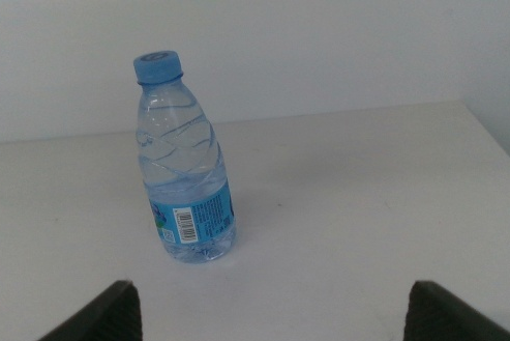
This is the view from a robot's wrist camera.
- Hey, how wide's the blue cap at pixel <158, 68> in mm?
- around 29 millimeters
